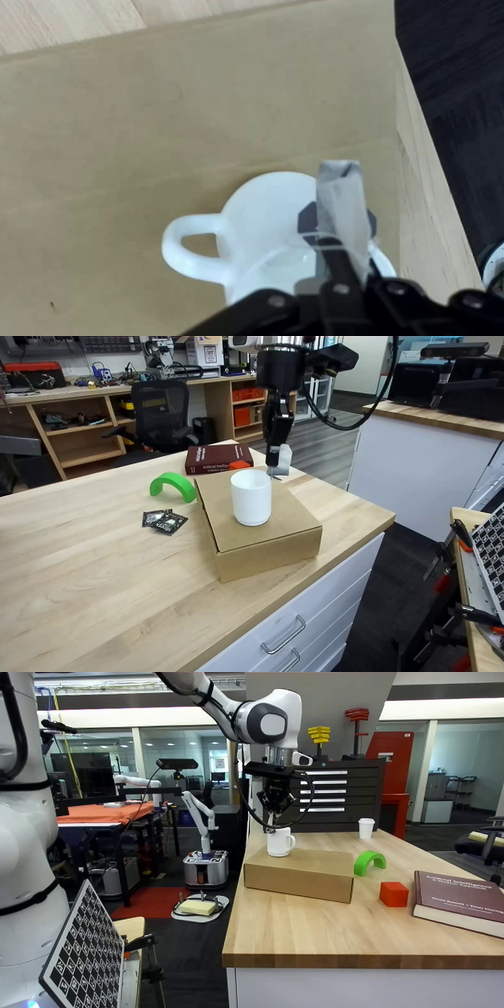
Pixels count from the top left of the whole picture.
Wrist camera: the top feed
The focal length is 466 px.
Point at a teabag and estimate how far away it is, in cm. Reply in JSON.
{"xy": [341, 199], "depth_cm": 16.0}
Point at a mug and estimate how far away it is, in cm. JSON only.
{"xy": [268, 199], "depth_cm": 23.6}
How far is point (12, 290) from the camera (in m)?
0.281
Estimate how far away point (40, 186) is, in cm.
25.7
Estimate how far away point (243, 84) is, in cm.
24.9
